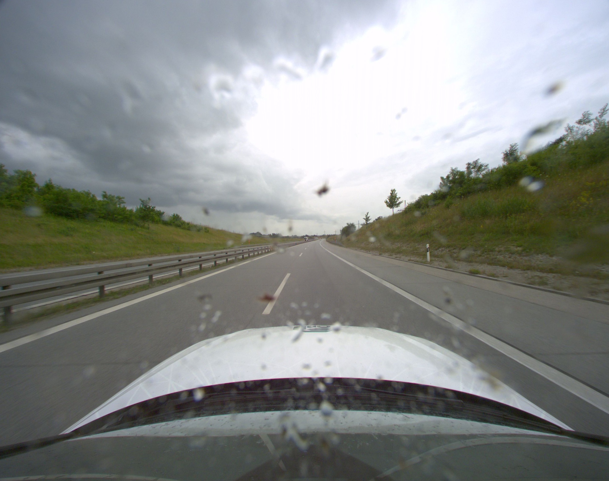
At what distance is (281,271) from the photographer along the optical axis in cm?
1145

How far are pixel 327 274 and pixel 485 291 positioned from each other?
5577 millimetres

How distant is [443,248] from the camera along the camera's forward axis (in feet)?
51.0

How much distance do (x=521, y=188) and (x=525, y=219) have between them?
7352 millimetres

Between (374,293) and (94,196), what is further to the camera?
(94,196)

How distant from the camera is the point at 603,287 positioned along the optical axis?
5.80 meters

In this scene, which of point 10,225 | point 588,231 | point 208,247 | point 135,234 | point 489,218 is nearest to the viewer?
point 588,231

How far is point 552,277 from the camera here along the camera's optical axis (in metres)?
7.14

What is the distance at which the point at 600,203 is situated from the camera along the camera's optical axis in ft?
32.1

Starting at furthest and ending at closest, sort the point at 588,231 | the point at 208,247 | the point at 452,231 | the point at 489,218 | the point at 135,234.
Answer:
the point at 208,247, the point at 135,234, the point at 452,231, the point at 489,218, the point at 588,231

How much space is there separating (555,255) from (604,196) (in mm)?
4836

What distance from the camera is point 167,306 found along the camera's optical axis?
17.6 ft

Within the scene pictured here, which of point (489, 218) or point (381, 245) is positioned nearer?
point (489, 218)

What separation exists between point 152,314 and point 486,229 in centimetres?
1691

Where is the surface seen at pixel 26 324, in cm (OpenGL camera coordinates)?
(-550, -163, -444)

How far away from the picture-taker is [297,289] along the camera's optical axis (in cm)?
711

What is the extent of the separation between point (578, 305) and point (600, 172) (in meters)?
13.1

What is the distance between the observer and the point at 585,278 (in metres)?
6.53

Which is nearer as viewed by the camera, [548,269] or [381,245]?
[548,269]

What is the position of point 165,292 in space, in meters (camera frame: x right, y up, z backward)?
(-4.39, -1.62, -7.01)

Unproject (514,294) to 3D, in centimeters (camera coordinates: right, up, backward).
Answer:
(551, -146, -609)

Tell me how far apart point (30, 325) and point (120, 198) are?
1980 inches

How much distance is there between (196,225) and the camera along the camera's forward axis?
219ft
